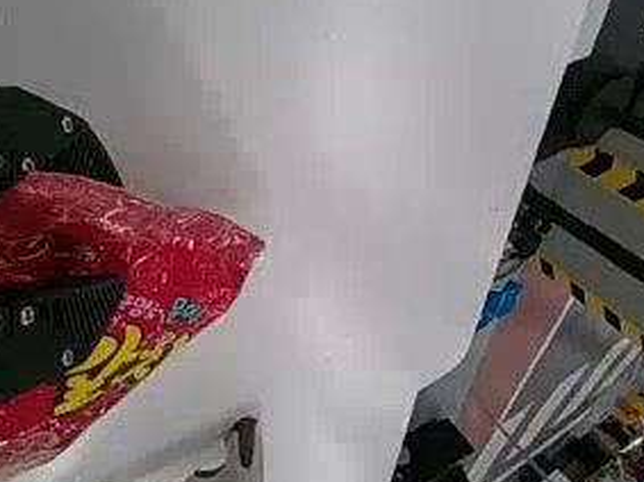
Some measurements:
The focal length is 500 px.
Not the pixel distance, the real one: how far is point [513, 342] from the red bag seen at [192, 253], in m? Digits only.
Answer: 3.82
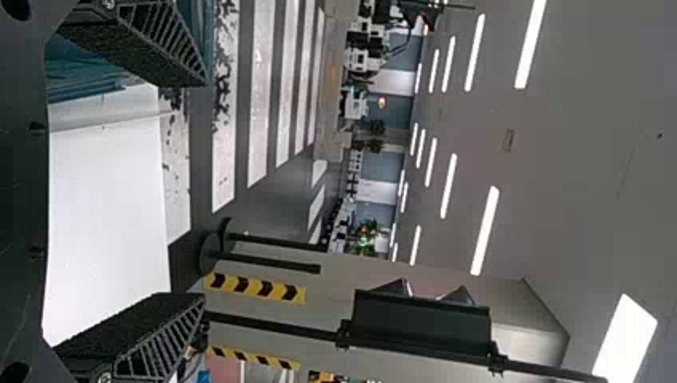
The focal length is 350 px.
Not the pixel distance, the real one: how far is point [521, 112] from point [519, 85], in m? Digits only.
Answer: 0.35
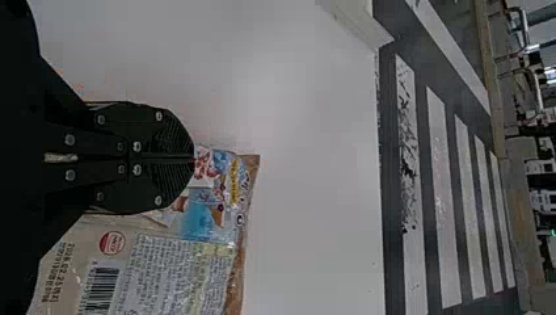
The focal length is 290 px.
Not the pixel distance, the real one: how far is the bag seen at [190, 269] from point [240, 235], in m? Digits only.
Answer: 0.05
